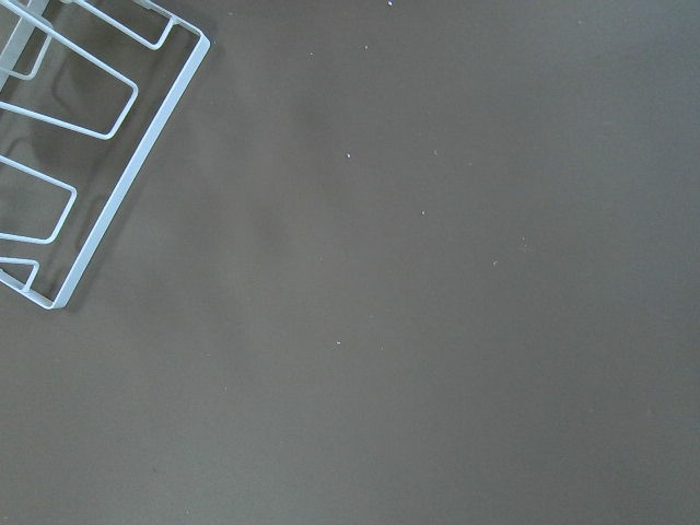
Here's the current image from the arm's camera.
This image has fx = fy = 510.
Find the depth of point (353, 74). Judging by eye, point (353, 74) is 35.8 cm from the camera.
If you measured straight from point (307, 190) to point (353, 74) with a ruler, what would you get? distance from point (307, 190) to point (353, 74) is roughly 8.7 cm
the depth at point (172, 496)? Relative to the camera, point (172, 496) sits at a depth of 36.4 cm.
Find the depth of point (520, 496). Point (520, 496) appears at a camera distance of 34.5 cm.
